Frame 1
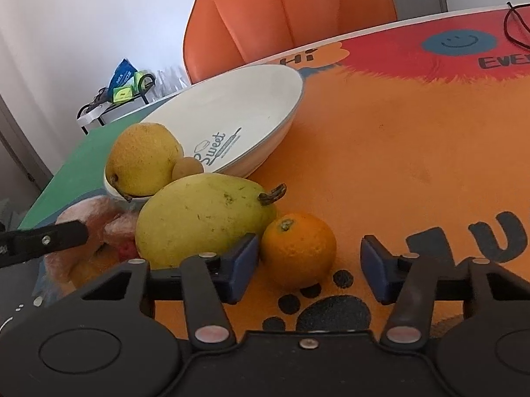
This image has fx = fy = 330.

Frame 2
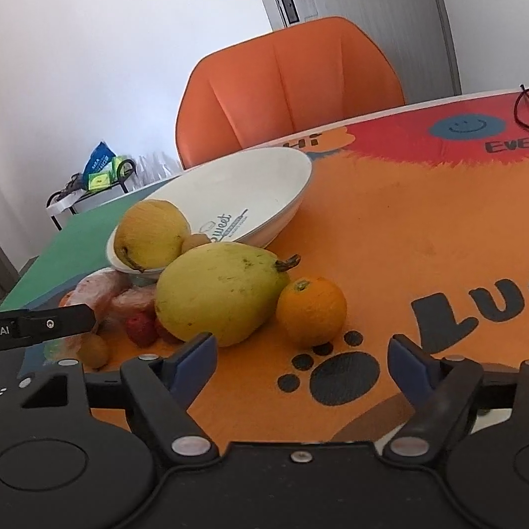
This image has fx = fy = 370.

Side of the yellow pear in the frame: left.
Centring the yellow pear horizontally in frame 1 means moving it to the right.
